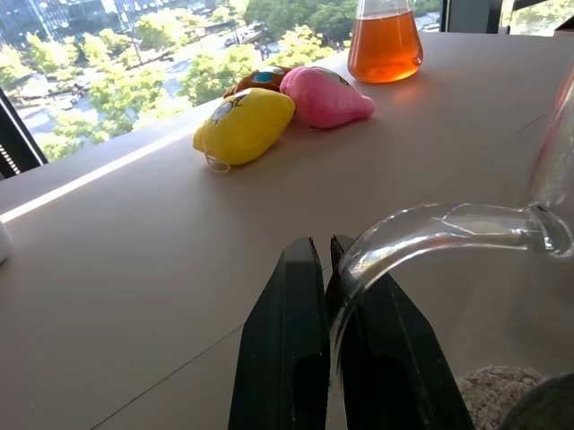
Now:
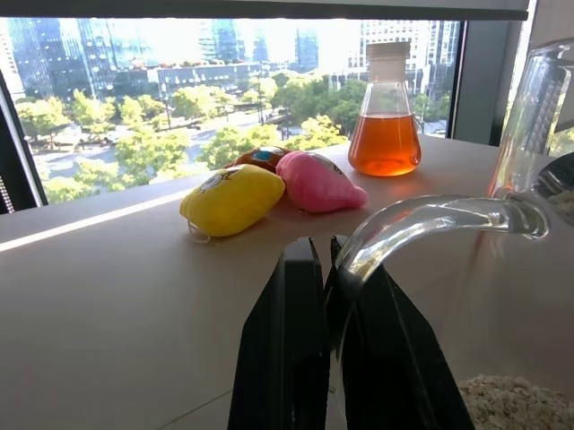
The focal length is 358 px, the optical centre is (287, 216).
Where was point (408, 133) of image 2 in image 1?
[408, 31]
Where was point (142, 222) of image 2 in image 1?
[154, 163]
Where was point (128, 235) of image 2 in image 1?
[146, 177]
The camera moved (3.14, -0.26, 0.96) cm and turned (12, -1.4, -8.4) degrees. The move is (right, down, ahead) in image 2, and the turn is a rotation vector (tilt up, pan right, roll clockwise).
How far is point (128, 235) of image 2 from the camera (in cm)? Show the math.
Same point in image 1: (146, 177)
Lens distortion: small
Corrected for the turn = (146, 177) rotated by (-12, 1.4, 8.4) degrees = (159, 233)
Disparity in x = 159 − 128 = 31 px
Pixels from centre = 159 − 287 = -128 px
Depth = (focal length × move right − pixels from centre × move ahead) ÷ disparity = (358 × 3.14 − (-128) × 0.96) ÷ 31 = (1124.12 − (-122.88)) ÷ 31 = 1247 ÷ 31 = 40.2 cm
